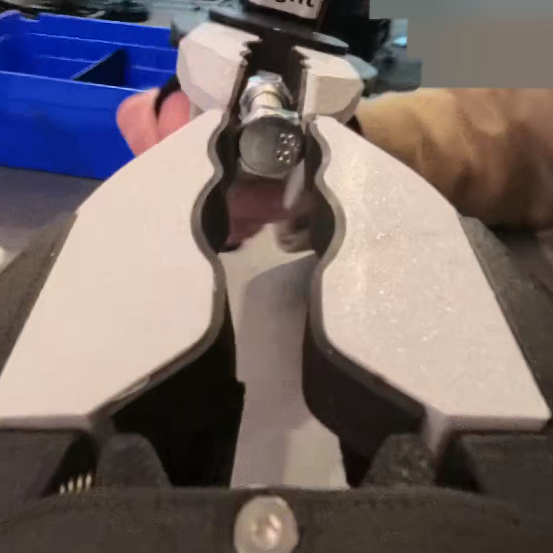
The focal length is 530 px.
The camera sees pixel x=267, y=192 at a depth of 25.8 centimeters.
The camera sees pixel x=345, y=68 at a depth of 20.3 centimeters.
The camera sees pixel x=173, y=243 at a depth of 8.7 centimeters.
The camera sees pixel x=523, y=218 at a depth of 46.4 centimeters.
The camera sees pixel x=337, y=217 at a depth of 9.2 centimeters.
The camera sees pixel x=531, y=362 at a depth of 7.3 centimeters.
